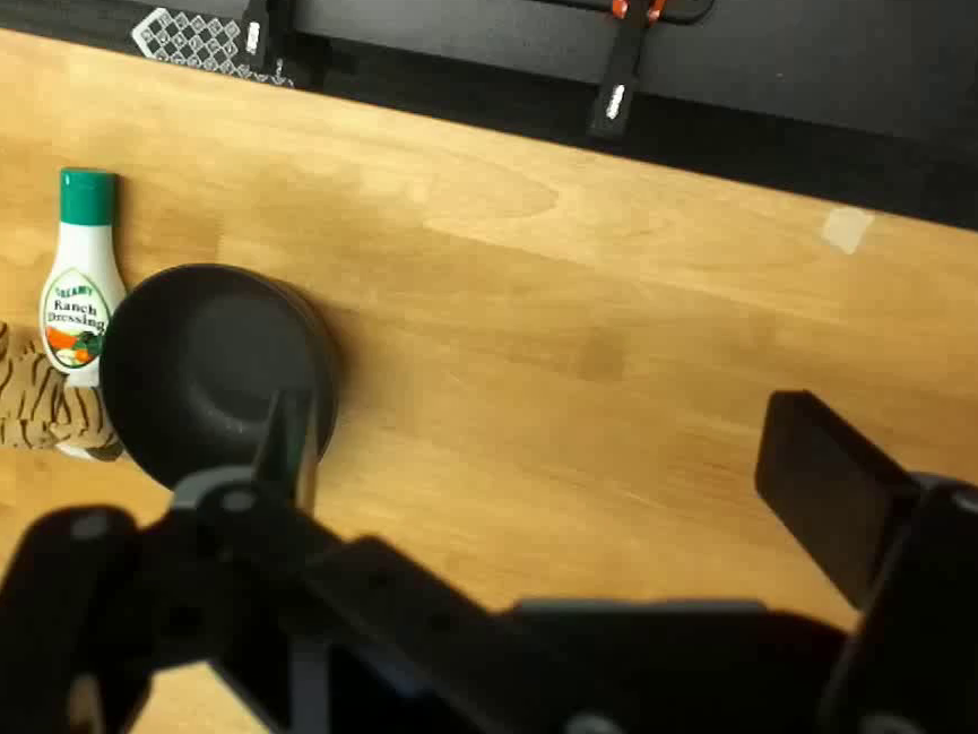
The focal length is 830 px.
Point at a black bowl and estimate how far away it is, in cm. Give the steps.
Pixel: (219, 342)
Opposite edges: (101, 393), (331, 342)
Size in pixels = sqrt((331 - 101)**2 + (393 - 342)**2) = 236 px
Actual size ~ 16.8 cm
Depth = focal length * actual size / size in pixels = 830 * 16.8 / 236 = 59.1 cm
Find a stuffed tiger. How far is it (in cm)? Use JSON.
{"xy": [18, 409], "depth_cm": 58.6}
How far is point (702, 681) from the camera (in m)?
0.085
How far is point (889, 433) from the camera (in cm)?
53.2
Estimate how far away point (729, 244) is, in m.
0.527
